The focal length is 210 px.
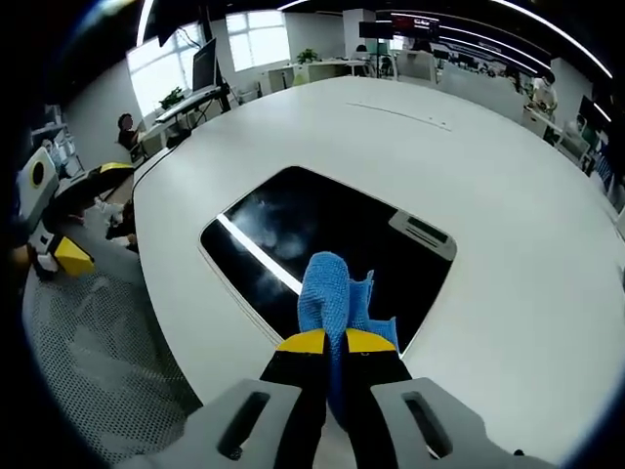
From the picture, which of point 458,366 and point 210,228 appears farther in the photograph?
point 210,228

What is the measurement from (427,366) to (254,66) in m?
5.548

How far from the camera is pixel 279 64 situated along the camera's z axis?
12.206ft

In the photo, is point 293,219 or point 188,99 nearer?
point 293,219

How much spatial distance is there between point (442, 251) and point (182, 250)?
26.6 cm

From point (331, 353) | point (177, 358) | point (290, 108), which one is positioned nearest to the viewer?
point (331, 353)

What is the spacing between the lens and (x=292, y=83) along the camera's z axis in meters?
3.641

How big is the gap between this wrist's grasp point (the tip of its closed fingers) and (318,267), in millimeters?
40

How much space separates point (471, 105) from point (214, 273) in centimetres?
98.4

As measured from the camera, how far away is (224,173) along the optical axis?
28.6cm

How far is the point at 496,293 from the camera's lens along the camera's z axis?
0.417 ft

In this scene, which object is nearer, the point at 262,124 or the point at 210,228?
the point at 210,228

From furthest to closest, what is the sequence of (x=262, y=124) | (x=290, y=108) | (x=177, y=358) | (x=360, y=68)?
(x=360, y=68)
(x=290, y=108)
(x=262, y=124)
(x=177, y=358)

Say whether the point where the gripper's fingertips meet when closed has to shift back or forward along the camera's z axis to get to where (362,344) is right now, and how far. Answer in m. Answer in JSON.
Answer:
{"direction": "back", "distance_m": 0.044}

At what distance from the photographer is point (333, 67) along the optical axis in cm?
301.0

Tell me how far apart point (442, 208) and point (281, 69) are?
4.991 metres

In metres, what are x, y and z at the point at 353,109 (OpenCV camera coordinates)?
(0.071, -0.311, 0.427)

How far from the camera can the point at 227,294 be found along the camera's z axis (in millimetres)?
158

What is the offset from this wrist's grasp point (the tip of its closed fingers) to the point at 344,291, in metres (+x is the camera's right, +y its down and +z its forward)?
(0.001, -0.024, -0.011)

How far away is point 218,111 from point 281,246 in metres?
2.879

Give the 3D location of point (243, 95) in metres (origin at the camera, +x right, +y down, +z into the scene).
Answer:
(-1.859, -3.327, 3.689)

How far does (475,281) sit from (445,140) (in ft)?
0.972

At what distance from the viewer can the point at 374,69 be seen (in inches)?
114.47

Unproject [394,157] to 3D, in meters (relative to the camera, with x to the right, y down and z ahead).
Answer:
(0.100, -0.114, 0.265)

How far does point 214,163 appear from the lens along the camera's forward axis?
0.318 m

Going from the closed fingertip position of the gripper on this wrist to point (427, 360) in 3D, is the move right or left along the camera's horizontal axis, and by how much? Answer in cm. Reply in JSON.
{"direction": "right", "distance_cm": 5.9}

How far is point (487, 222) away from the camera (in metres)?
0.176
